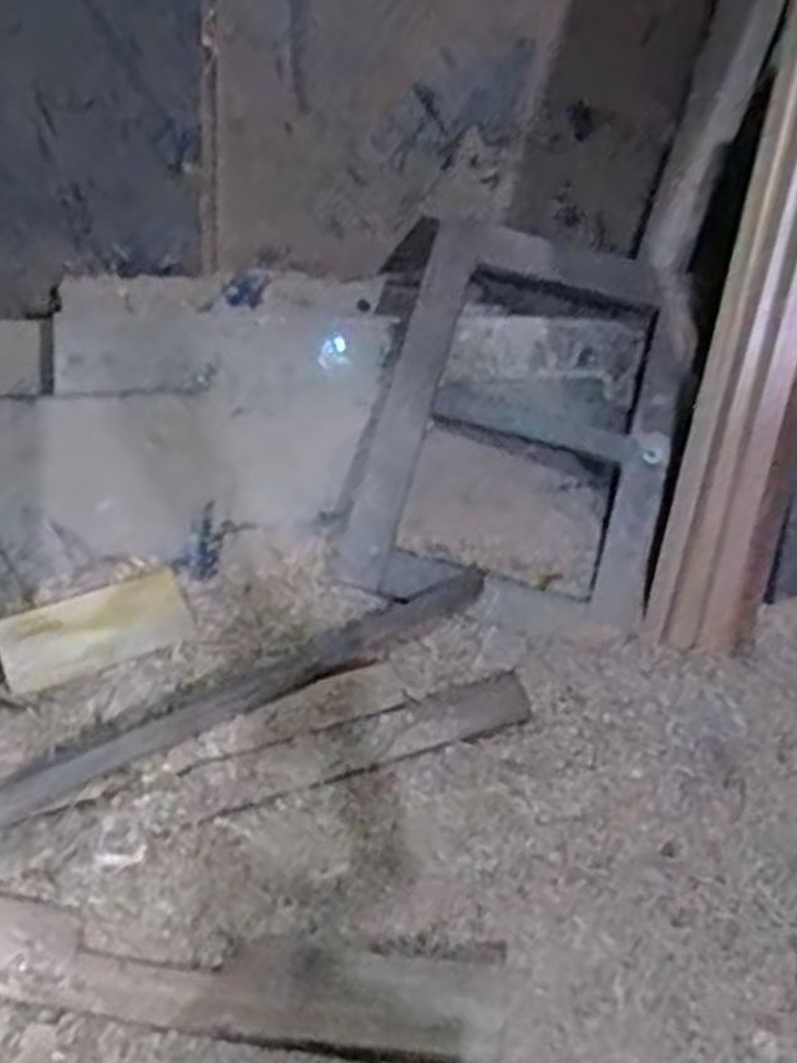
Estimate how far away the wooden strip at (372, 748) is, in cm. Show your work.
Opposite edges: (180, 799), (525, 694)
Actual span ≈ 37.7 cm
Apparent span = √((525 - 180)² + (799 - 694)²) = 361 px
Focal length ≈ 990 px
Depth = focal length × actual span / apparent span = 990 × 37.7 / 361 = 103.4 cm
